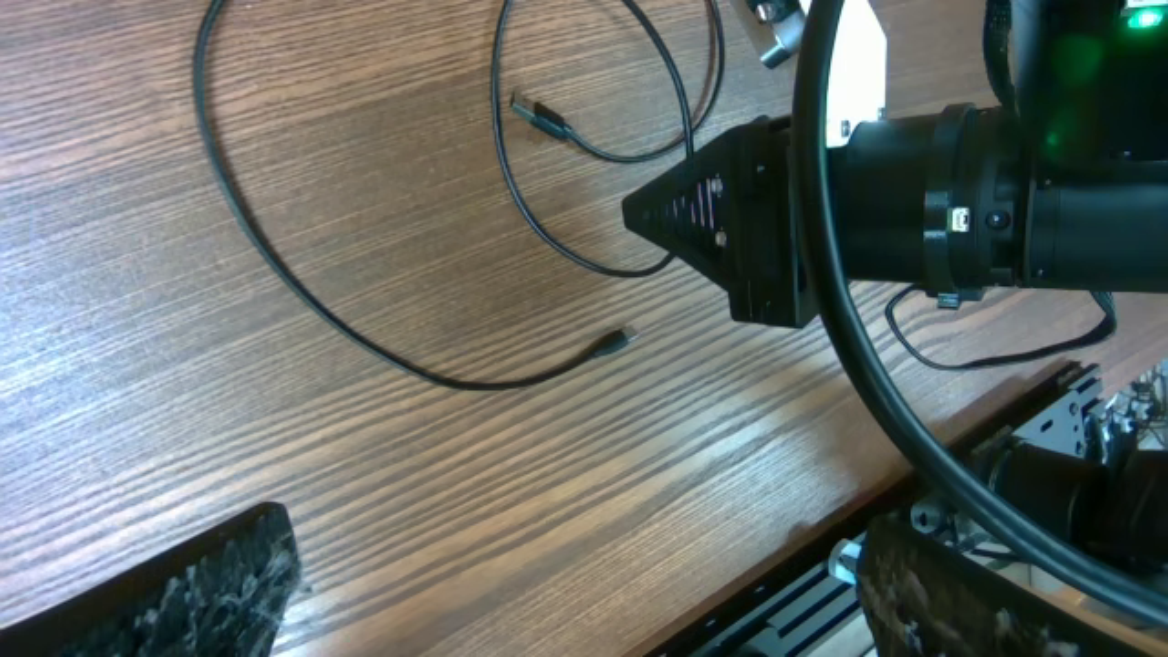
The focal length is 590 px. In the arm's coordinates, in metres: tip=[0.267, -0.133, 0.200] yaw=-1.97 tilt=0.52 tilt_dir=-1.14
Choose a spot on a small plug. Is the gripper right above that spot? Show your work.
Small plug: pixel (537, 112)
Going straight down, the gripper lands at: (424, 363)
Error right in the picture: about 0.057 m
Error up in the picture: about 0.128 m
Picture right, in the arm's axes = (cos(yaw), sin(yaw)) = (cos(-1.97), sin(-1.97)) = (-0.389, -0.921)
Picture up, in the arm's axes = (-sin(yaw), cos(yaw)) = (0.921, -0.389)
Move = error right * picture right + error up * picture up = 0.057 * (-0.389, -0.921) + 0.128 * (0.921, -0.389) = (0.096, -0.102) m
Target = tip + move = (0.267, -0.133) + (0.096, -0.102) = (0.363, -0.235) m
Length of the move = sqrt(0.096^2 + (-0.102)^2) = 0.140 m
Lined up (within 0.02 m)? 0.140 >= 0.02, so no
